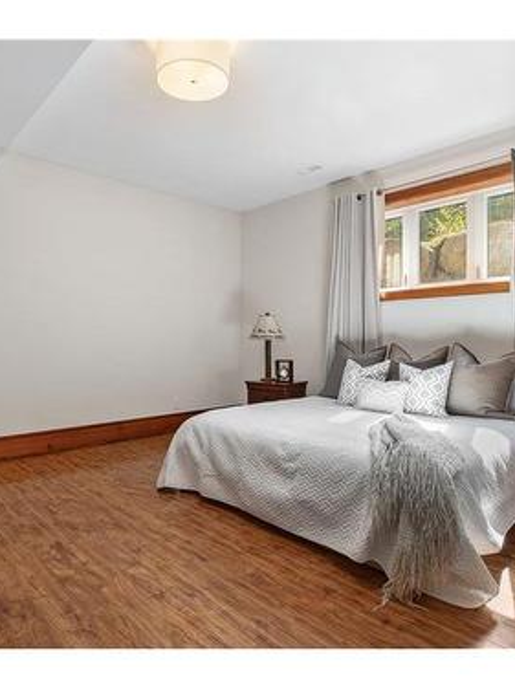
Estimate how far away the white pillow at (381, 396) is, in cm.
292.4
